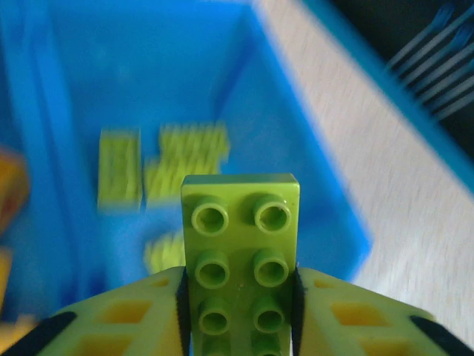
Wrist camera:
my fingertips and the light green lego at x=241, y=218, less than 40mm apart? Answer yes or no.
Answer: Yes.
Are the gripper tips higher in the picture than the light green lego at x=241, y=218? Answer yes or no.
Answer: No.
